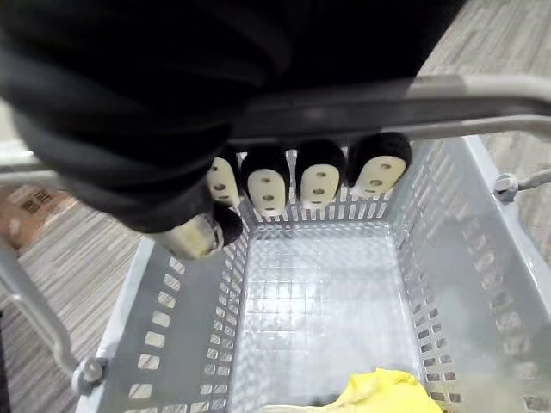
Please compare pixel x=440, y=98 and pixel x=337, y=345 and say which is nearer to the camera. pixel x=440, y=98
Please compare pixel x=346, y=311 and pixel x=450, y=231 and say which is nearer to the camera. pixel x=450, y=231
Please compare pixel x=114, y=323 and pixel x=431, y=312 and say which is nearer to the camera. pixel x=114, y=323
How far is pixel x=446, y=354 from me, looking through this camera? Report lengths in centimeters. 24.0
